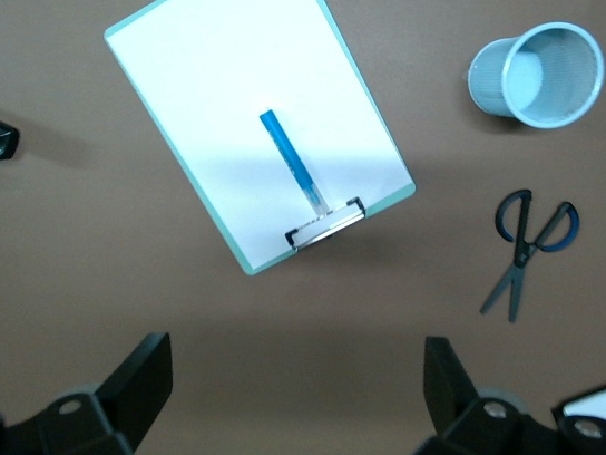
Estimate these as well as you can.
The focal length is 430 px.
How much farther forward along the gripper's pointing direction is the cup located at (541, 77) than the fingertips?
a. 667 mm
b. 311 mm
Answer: b
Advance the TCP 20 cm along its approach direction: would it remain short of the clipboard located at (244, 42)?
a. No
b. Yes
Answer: b
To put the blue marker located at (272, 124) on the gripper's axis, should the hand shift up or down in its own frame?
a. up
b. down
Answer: a
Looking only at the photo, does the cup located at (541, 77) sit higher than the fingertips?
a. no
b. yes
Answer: b
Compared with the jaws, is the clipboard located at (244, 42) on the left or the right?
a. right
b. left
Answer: b
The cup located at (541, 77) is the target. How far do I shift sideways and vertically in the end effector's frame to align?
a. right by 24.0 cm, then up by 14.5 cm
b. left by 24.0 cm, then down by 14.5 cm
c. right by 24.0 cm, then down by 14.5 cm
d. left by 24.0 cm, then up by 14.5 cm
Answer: a
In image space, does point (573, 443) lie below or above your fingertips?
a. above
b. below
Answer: b
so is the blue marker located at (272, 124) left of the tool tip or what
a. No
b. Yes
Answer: b
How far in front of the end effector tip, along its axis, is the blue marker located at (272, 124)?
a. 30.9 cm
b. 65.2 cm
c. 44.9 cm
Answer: a
